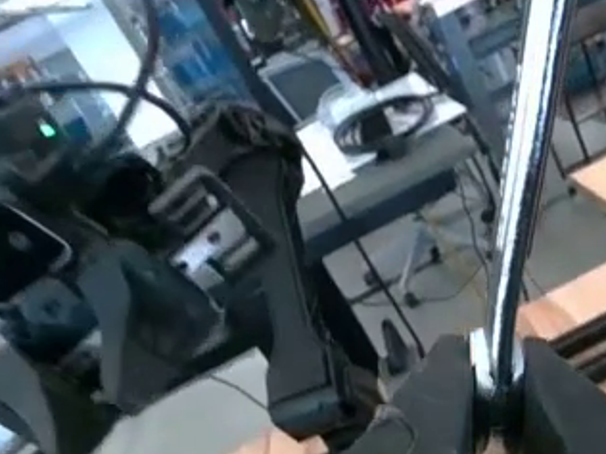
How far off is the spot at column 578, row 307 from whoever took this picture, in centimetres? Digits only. 67.7
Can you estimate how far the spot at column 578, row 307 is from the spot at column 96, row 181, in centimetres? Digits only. 55.6
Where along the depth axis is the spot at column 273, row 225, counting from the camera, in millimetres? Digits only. 638
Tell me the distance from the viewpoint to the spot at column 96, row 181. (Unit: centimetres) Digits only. 33.0
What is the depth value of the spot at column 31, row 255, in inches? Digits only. 12.1
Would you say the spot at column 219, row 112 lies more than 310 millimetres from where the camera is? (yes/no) yes
